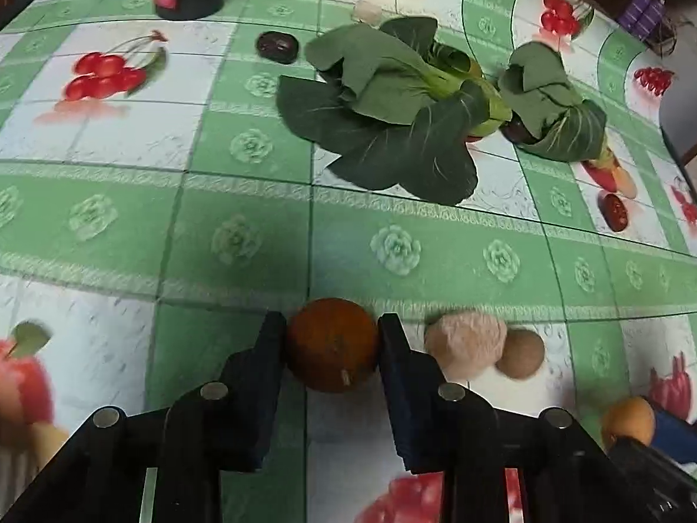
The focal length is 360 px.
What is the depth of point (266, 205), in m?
0.158
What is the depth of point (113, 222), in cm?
13.9
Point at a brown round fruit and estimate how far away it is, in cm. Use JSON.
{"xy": [332, 336], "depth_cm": 10.7}
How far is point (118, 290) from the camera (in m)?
0.126
